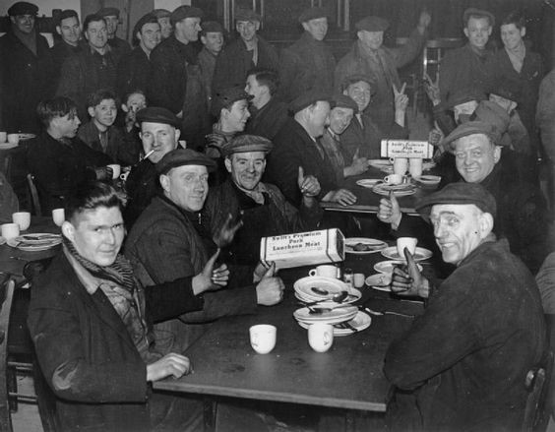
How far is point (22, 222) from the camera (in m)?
5.773
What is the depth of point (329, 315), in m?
3.779
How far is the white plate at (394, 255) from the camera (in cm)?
497.3
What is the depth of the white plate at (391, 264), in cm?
472.5
